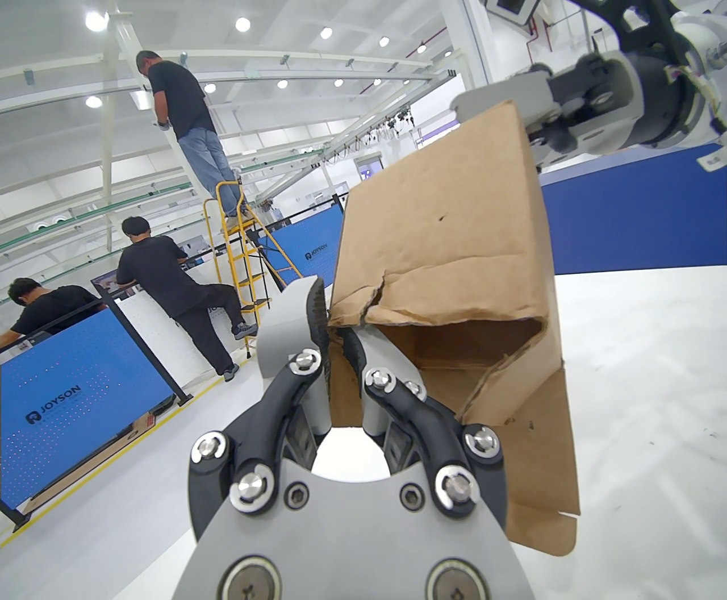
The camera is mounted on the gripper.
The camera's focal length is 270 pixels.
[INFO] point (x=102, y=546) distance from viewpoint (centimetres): 123
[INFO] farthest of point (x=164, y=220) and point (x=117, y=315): point (x=164, y=220)
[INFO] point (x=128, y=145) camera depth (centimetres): 455
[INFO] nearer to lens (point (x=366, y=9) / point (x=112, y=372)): point (x=112, y=372)
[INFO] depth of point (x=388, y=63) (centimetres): 508
